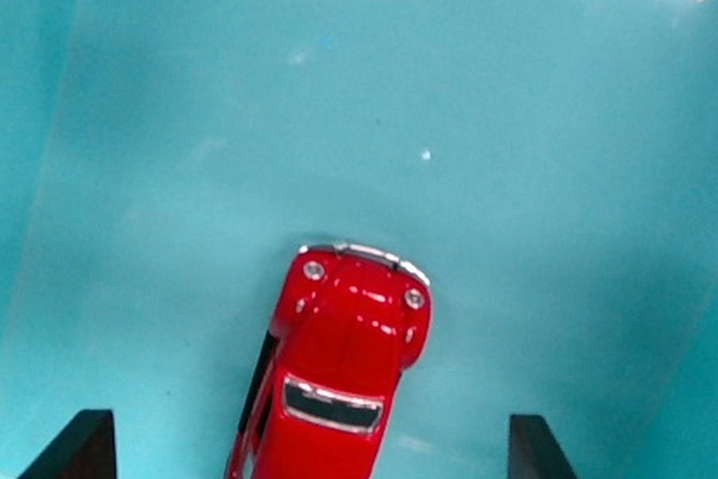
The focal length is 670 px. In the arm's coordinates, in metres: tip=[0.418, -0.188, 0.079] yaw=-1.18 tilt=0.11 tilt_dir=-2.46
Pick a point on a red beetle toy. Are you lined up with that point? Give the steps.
Red beetle toy: pixel (328, 393)
Where the gripper would land: (319, 371)
Error right in the picture ≈ 0.003 m
Error up in the picture ≈ -0.007 m
Picture right, in the arm's axes = (cos(yaw), sin(yaw)) = (cos(-1.18), sin(-1.18)) = (0.381, -0.925)
Picture up, in the arm's axes = (-sin(yaw), cos(yaw)) = (0.925, 0.381)
Move = error right × picture right + error up × picture up = 0.003 × (0.381, -0.925) + (-0.007) × (0.925, 0.381) = (-0.005, -0.005) m
New position = tip + move = (0.418, -0.188) + (-0.005, -0.005) = (0.413, -0.193) m
Length of the move = √((-0.005)² + (-0.005)²) = 0.007 m
Lined up (within 0.02 m)? 0.007 < 0.02, so yes
